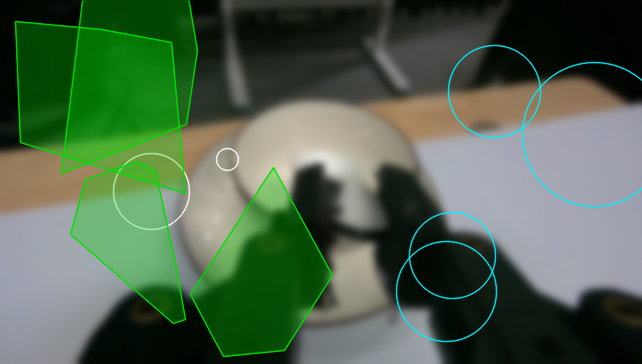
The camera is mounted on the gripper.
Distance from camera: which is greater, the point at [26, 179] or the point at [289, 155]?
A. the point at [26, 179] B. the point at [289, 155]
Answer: A.
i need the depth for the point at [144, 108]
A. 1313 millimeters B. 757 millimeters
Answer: A.
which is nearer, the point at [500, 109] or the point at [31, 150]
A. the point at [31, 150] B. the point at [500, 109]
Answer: A.
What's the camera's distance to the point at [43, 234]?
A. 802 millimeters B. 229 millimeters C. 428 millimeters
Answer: B.
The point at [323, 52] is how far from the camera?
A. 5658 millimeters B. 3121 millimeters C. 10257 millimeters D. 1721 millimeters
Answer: D.
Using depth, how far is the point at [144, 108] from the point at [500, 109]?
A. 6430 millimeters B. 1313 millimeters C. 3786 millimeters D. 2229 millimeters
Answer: B.
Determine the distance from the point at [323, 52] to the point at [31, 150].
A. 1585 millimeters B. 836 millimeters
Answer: A.
